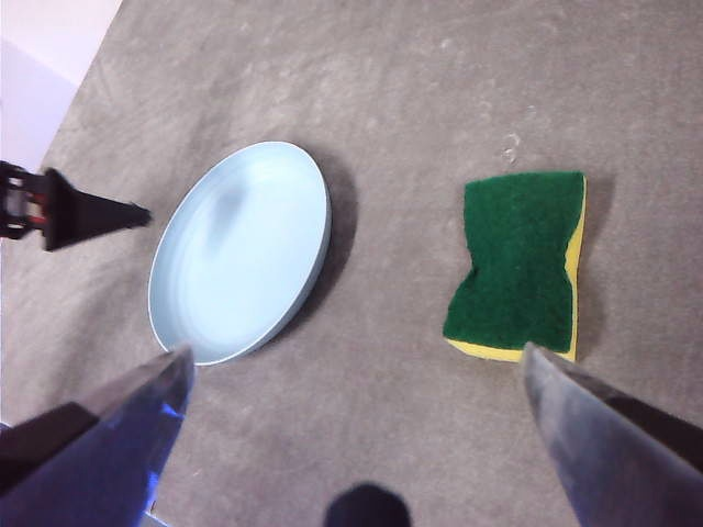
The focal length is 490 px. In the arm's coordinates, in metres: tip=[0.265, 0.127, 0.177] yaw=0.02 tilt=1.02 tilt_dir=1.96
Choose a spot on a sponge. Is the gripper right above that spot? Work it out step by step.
Sponge: pixel (516, 299)
Where the gripper would land: (521, 459)
Error right in the image ~ 0.019 m
Error up in the image ~ 0.069 m
Image right, in the arm's axes = (cos(yaw), sin(yaw)) = (cos(0.02), sin(0.02)) = (1.000, 0.020)
Image up, in the arm's axes = (-sin(yaw), cos(yaw)) = (-0.020, 1.000)
Move = error right * image right + error up * image up = 0.019 * (1.000, 0.020) + 0.069 * (-0.020, 1.000) = (0.018, 0.069) m
Target = tip + move = (0.265, 0.127) + (0.018, 0.069) = (0.283, 0.196) m
Length of the move = sqrt(0.018**2 + 0.069**2) = 0.071 m
Lined up (within 0.02 m)? 0.071 >= 0.02, so no
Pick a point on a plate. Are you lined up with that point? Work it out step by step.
Plate: pixel (243, 246)
Where the gripper would land: (521, 459)
Error right in the image ~ -0.209 m
Error up in the image ~ 0.191 m
Image right, in the arm's axes = (cos(yaw), sin(yaw)) = (cos(0.02), sin(0.02)) = (1.000, 0.020)
Image up, in the arm's axes = (-sin(yaw), cos(yaw)) = (-0.020, 1.000)
Move = error right * image right + error up * image up = -0.209 * (1.000, 0.020) + 0.191 * (-0.020, 1.000) = (-0.213, 0.187) m
Target = tip + move = (0.265, 0.127) + (-0.213, 0.187) = (0.052, 0.314) m
Length of the move = sqrt((-0.213)**2 + 0.187**2) = 0.283 m
Lined up (within 0.02 m)? 0.283 >= 0.02, so no
